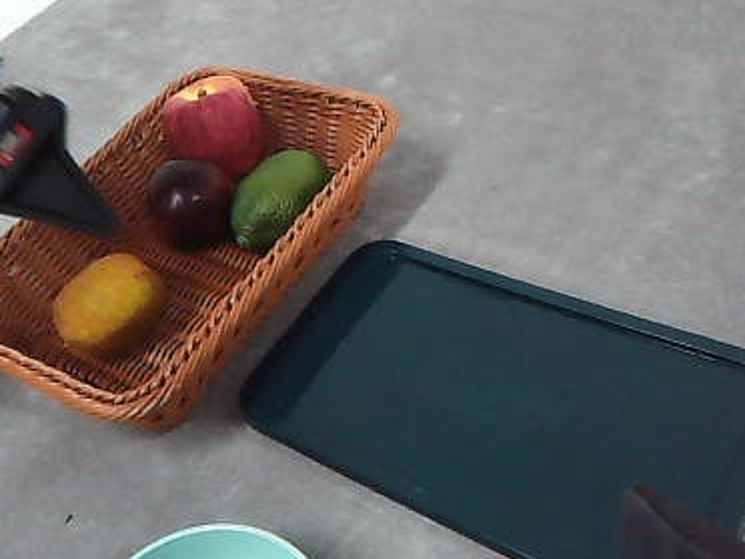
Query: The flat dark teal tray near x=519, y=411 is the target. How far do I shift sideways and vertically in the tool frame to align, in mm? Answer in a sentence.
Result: To center the flat dark teal tray near x=519, y=411 on the tool axis, the gripper moves 125 mm to the right and 160 mm down.
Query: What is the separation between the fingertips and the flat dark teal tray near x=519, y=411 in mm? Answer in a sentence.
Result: The fingertips are 387 mm from the flat dark teal tray.
